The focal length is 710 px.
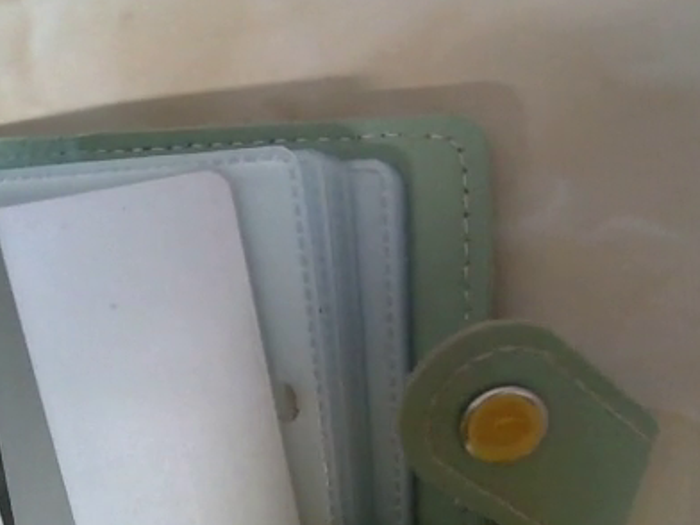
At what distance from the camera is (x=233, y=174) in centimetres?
8.9

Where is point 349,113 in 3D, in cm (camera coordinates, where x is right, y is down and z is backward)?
(0.0, -2.0, -9.7)

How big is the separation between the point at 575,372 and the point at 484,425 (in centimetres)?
1.3

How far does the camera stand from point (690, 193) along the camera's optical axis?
84mm

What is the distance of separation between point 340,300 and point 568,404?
31 millimetres

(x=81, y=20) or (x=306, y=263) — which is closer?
(x=306, y=263)

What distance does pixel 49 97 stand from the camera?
0.11 m

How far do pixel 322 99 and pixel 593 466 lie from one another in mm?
60

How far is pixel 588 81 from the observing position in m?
0.09

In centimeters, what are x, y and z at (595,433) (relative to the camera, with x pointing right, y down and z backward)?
(3.0, 2.1, -8.4)

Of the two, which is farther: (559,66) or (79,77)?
(79,77)

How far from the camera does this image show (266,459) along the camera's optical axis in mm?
93

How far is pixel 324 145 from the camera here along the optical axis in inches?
3.79

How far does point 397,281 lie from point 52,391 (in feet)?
0.17

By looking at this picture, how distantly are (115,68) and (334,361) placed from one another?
0.06m

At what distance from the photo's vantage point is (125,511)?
0.10 m

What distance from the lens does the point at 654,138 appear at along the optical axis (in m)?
0.09

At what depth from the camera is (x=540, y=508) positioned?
0.277 feet

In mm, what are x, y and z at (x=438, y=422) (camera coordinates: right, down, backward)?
(11, 20, -86)

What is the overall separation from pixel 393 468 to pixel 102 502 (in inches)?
1.64

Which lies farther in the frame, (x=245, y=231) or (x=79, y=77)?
(x=79, y=77)
